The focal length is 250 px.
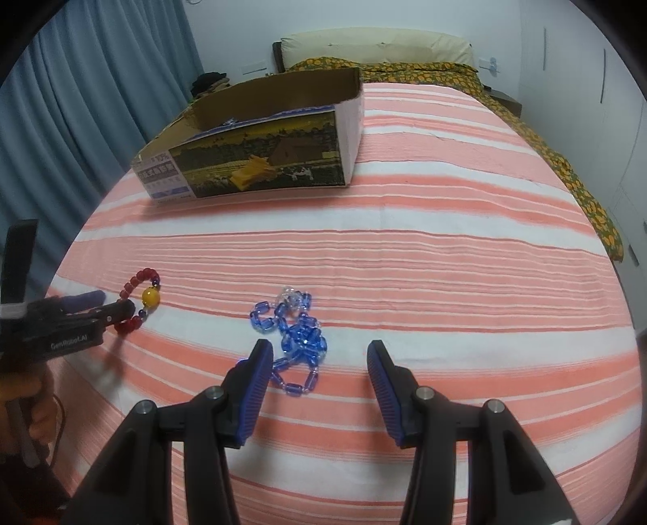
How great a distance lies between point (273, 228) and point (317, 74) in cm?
26.5

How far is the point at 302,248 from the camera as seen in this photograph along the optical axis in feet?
0.645

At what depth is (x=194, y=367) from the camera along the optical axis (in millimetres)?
153

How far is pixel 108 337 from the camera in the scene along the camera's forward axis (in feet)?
0.590

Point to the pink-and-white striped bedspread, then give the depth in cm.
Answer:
(445, 263), 16.5 cm

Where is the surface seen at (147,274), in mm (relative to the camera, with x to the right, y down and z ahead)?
(-175, -5, 211)

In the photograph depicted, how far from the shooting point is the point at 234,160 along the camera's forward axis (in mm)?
220

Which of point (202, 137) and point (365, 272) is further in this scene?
point (202, 137)

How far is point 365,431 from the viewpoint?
0.116 meters

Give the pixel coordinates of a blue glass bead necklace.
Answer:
(297,339)

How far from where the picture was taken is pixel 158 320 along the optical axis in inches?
7.14

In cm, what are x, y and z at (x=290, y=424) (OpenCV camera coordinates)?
(-1.6, 8.3, 12.5)

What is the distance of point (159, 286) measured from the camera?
0.668 ft

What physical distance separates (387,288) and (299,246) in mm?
78

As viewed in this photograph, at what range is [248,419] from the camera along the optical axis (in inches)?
2.91

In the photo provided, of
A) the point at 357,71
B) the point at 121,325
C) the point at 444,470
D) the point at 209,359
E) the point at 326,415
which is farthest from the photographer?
the point at 357,71

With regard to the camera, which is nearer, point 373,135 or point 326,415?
point 326,415

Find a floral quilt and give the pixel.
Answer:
[545, 145]

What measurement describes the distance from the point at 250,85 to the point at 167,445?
0.440 meters

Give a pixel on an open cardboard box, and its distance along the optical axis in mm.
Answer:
(259, 161), 219 mm

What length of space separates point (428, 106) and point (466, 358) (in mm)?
457
